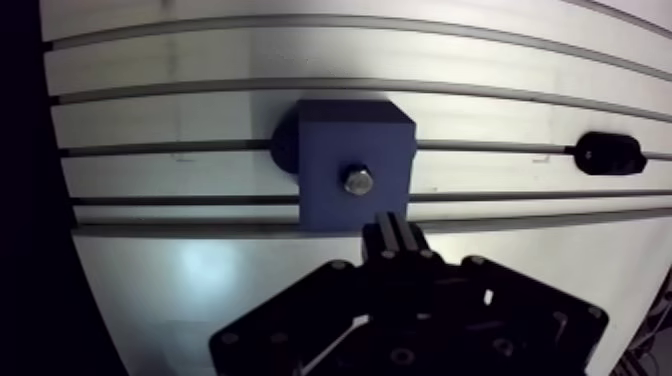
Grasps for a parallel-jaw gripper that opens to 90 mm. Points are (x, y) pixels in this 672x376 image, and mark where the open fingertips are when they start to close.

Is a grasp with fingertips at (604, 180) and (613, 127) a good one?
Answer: Yes

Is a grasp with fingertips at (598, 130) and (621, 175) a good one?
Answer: No

